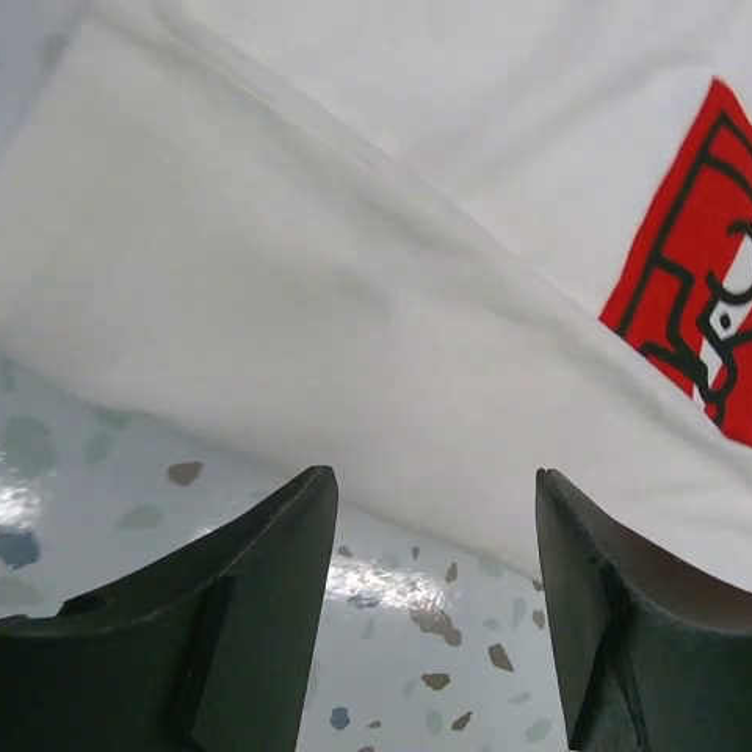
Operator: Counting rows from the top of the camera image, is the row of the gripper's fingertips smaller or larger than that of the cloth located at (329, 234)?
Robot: larger
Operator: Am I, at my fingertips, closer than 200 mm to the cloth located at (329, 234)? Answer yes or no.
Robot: yes
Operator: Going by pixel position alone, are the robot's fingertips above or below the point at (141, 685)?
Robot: above
